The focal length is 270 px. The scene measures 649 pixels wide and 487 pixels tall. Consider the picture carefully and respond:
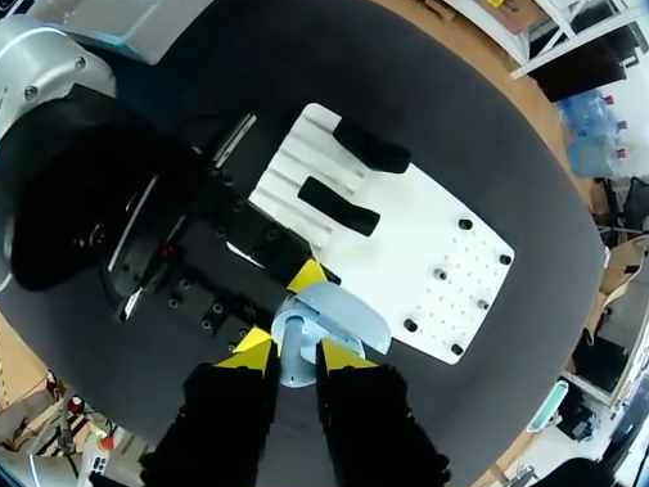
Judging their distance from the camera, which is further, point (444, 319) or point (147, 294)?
point (444, 319)

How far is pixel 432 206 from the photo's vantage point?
25.8 cm

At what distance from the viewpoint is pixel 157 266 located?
11.2 cm

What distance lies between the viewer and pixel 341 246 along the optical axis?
248mm

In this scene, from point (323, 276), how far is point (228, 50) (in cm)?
25.8

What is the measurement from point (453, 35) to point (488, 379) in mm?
1571

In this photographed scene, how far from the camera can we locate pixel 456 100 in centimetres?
26.0

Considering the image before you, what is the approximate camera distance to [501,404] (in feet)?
1.052

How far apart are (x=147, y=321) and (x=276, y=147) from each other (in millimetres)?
221

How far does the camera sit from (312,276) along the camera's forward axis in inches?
4.75

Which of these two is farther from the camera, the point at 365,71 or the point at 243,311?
the point at 365,71

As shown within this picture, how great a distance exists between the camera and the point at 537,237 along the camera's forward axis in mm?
294

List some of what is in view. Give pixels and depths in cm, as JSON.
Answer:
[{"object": "case", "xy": [339, 319], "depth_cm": 10.7}]

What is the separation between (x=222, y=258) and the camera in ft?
0.782

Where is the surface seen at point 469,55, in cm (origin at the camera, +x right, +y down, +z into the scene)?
(80.2, -100.1, 104.5)

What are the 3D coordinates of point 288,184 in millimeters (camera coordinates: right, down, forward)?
(-31, -52, 235)

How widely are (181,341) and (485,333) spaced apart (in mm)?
358

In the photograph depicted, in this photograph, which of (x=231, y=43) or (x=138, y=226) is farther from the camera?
(x=231, y=43)
